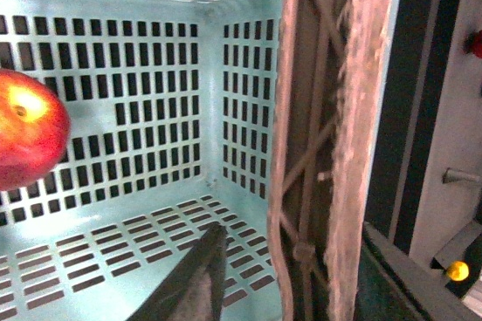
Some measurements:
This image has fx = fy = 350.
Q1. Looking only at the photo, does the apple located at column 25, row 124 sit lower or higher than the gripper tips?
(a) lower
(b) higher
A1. (b)

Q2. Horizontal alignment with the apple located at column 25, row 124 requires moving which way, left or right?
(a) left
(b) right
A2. (a)

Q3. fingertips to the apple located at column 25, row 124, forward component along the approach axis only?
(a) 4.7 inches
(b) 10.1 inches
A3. (a)

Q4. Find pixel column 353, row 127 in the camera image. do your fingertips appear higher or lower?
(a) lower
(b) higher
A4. (a)

